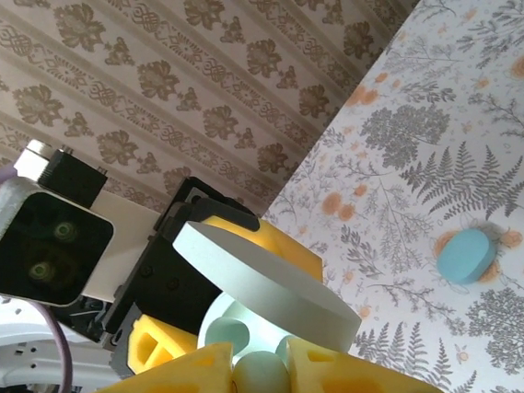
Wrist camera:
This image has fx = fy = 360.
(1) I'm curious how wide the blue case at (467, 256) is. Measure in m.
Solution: Maybe 0.059 m.
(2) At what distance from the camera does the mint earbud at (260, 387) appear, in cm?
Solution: Depth: 8.2 cm.
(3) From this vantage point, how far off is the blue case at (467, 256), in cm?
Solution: It's roughly 36.0 cm from the lens.
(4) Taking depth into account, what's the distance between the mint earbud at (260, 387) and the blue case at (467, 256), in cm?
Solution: Just about 34.9 cm.
